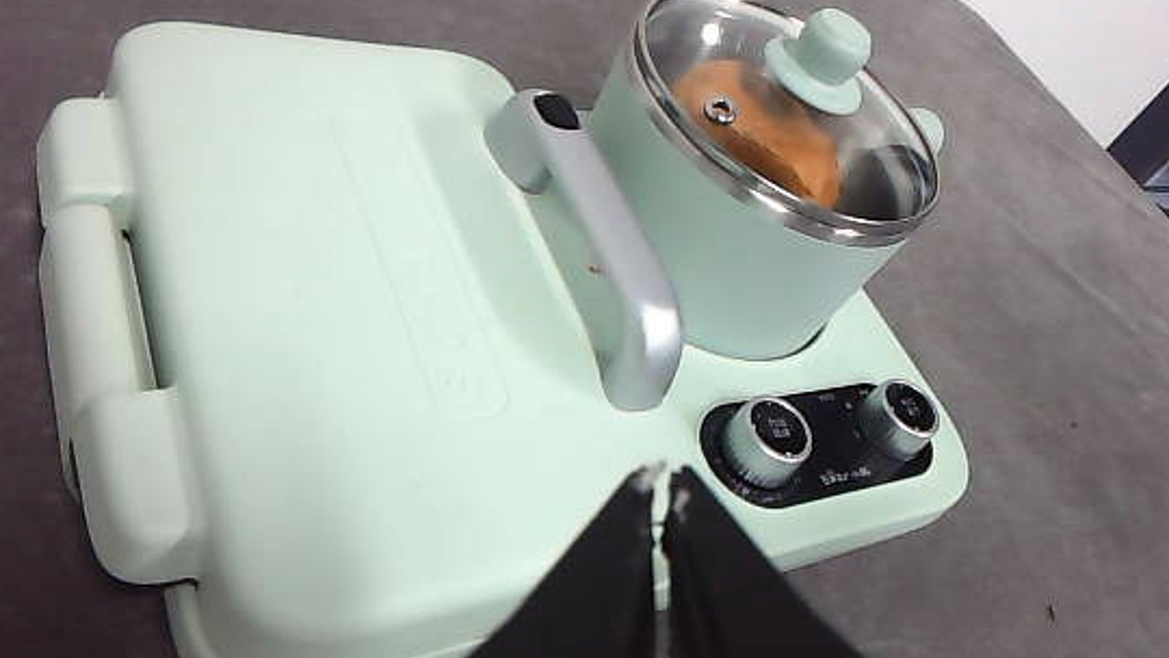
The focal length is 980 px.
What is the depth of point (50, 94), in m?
0.444
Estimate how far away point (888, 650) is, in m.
0.446
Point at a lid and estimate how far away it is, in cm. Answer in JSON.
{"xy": [767, 96], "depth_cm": 43.3}
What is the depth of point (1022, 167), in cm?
88.1
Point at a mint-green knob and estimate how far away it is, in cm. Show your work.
Pixel: (815, 63)
Endpoints: (798, 96), (851, 17)
Apparent size = √((851 - 798)² + (96 - 17)²) = 95 px
Real size ≈ 4.2 cm
Distance from the camera = focal length × real size / apparent size = 980 × 4.2 / 95 = 43.3 cm
